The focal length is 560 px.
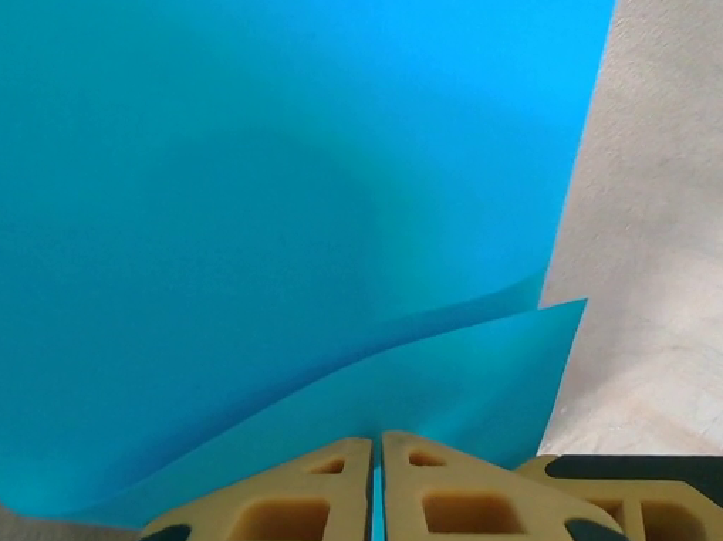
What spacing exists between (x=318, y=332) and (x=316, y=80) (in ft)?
0.12

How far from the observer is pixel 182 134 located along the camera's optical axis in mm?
60

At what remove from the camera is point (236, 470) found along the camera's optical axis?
7.9 cm

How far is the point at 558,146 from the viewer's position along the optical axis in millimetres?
105

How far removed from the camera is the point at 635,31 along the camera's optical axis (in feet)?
0.35

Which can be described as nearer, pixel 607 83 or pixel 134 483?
pixel 134 483

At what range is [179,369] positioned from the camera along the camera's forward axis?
0.233 feet

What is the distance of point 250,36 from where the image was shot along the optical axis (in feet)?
0.20

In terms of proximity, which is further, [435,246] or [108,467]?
[435,246]

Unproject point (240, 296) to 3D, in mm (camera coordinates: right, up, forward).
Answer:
(-16, -3, 73)

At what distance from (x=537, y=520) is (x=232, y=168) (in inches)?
2.13

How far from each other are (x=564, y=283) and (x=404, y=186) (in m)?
0.06

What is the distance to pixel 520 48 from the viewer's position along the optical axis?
8.8 centimetres

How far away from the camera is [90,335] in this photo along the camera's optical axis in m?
0.06

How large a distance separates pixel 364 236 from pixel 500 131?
0.103ft

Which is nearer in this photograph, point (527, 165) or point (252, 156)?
point (252, 156)

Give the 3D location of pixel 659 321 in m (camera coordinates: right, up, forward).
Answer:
(0.100, -0.017, 0.184)

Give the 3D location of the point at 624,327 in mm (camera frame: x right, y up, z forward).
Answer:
(79, -17, 165)

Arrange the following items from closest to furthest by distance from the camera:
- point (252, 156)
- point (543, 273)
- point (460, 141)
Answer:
1. point (252, 156)
2. point (460, 141)
3. point (543, 273)

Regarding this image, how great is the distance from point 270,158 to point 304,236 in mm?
12

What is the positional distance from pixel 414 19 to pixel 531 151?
38mm

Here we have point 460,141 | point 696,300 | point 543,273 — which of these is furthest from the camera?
point 696,300

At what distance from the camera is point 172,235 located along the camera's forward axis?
64 millimetres
